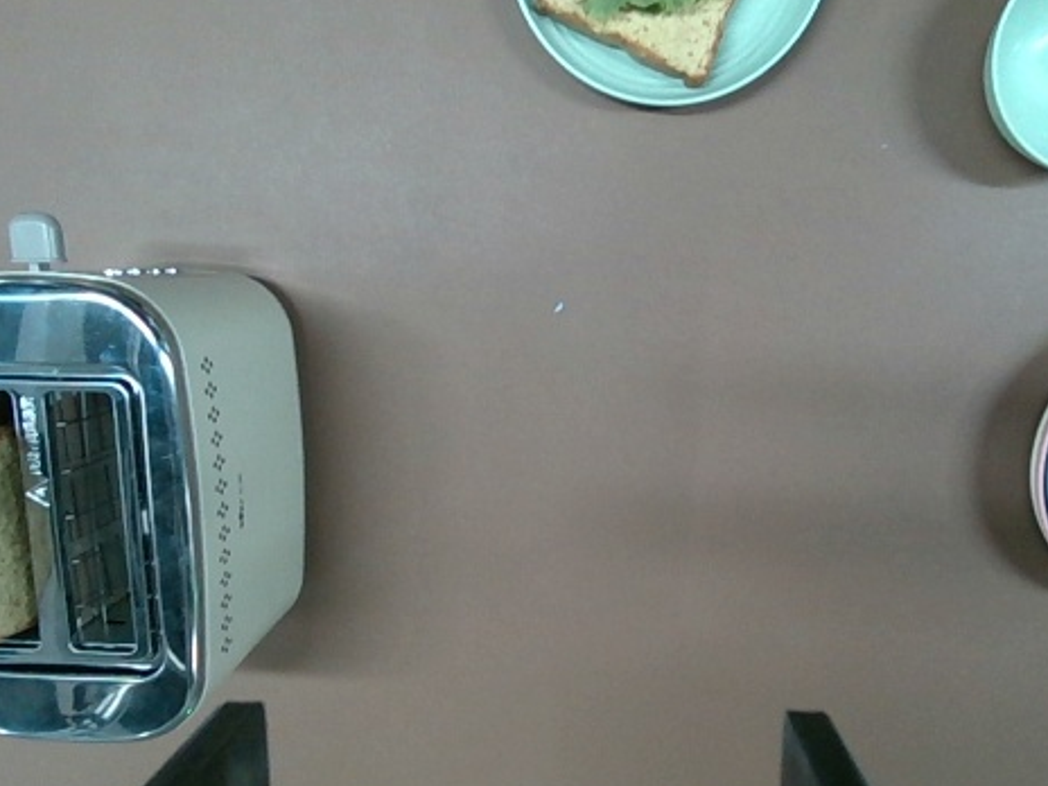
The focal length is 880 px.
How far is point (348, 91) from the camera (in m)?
0.571
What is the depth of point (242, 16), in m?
0.564
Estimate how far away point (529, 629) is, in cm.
63.2
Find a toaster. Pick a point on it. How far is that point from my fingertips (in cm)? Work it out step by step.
Where the fingertips would meet: pixel (525, 758), depth ≈ 16.4 cm
Toaster: pixel (145, 382), depth ≈ 42.9 cm
Forward = object depth − fingertip depth = 42.9 − 16.4 = 26.5 cm
Right of the fingertips ≈ -20.4 cm
Down from the fingertips ≈ -8.4 cm
Total distance = √(forward² + right² + down²) = √(26.5² + (-20.4)² + (-8.4)²) = 34.5 cm
